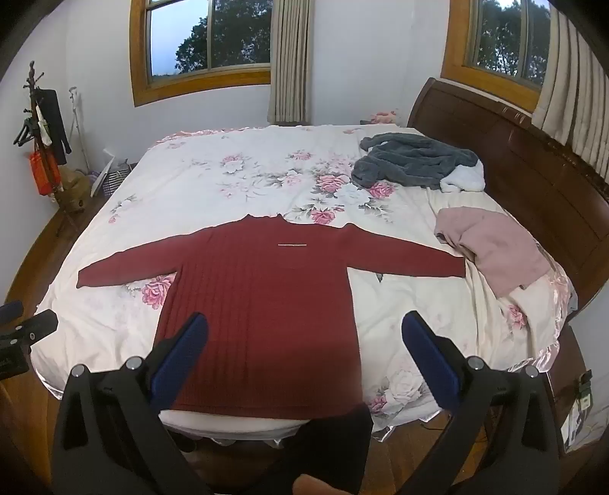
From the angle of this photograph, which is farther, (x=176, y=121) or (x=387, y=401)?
(x=176, y=121)

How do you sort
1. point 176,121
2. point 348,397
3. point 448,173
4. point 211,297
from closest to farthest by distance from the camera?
point 348,397 → point 211,297 → point 448,173 → point 176,121

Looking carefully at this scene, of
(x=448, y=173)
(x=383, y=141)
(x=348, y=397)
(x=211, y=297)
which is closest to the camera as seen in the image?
(x=348, y=397)

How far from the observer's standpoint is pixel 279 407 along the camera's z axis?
374 millimetres

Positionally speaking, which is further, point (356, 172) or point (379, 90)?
point (379, 90)

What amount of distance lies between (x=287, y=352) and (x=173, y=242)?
0.514 metres

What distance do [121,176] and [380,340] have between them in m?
2.591

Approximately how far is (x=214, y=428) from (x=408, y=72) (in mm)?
2684

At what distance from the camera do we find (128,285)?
54.2 cm

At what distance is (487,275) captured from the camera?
1.889 ft

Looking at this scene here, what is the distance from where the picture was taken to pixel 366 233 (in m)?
0.726

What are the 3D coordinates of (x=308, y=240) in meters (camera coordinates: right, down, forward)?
(0.011, -0.021, 0.710)

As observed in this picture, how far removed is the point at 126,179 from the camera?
1042 mm

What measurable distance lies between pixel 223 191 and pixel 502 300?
3.742 feet

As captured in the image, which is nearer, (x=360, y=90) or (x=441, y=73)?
(x=441, y=73)

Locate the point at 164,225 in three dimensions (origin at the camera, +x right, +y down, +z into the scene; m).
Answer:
(-0.522, -0.083, 0.758)

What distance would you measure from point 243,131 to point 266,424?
162.6 centimetres

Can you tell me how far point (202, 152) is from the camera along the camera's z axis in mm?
1241

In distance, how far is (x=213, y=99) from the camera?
1727 millimetres

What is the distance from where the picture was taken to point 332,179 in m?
1.008

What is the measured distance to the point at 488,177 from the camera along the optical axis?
90.4 cm

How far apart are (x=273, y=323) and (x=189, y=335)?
443 millimetres

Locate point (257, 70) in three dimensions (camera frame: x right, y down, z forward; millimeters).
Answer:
(-418, -1565, 1607)
